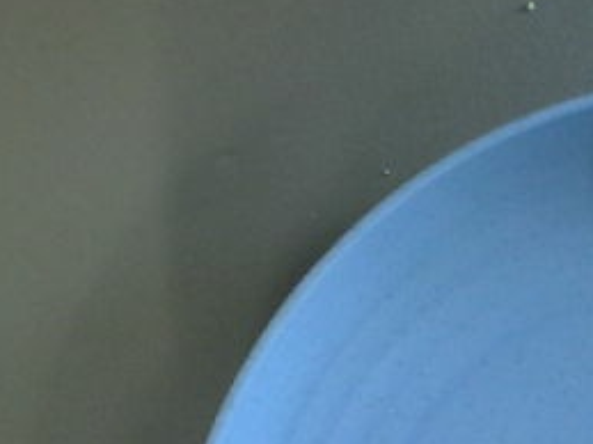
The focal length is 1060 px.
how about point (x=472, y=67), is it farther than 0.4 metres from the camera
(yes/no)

No

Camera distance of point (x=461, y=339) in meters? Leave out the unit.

0.240

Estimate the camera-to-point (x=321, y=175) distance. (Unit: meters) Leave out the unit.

0.240

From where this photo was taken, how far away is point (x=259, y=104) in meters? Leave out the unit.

0.236

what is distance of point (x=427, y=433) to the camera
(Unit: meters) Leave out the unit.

0.240

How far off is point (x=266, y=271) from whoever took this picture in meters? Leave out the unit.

0.238

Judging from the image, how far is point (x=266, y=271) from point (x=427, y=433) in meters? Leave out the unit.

0.049

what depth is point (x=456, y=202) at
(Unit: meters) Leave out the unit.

0.226

